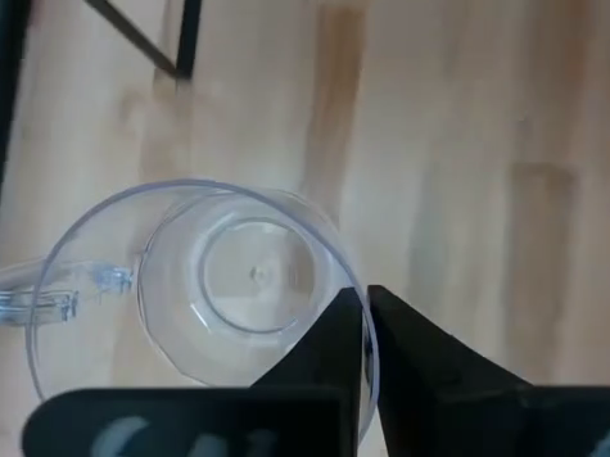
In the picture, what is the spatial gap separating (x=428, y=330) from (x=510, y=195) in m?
0.183

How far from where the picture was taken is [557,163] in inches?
8.94

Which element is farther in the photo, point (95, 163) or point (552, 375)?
point (95, 163)

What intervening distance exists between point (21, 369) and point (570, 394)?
31.8 cm

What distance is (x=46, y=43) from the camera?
0.920 feet

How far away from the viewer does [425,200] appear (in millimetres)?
237

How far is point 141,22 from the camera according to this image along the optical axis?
10.64 inches

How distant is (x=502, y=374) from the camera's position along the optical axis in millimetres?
61

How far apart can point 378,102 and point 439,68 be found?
0.041 meters

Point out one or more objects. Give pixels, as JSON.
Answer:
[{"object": "clear glass cup", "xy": [216, 293]}, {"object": "handle", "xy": [18, 292]}]

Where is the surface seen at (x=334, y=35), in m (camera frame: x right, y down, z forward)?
(0.018, -0.117, 0.252)

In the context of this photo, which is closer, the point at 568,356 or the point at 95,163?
the point at 568,356

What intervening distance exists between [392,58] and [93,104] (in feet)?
0.629

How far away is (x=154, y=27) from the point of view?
269 millimetres

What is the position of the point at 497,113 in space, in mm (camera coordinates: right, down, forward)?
(111, -66, 234)

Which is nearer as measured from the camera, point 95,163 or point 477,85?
point 477,85

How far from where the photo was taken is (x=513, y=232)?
0.748 ft

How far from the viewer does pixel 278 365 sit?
0.066 meters
